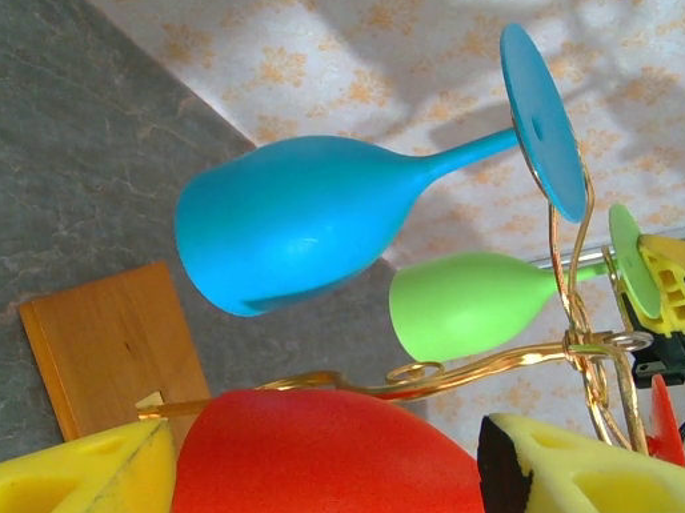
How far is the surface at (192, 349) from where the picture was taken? 43 cm
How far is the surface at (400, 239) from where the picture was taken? 83 cm
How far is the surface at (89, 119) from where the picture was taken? 42 cm
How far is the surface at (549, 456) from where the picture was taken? 7 cm
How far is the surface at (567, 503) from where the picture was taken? 6 cm
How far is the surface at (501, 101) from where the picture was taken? 57 cm
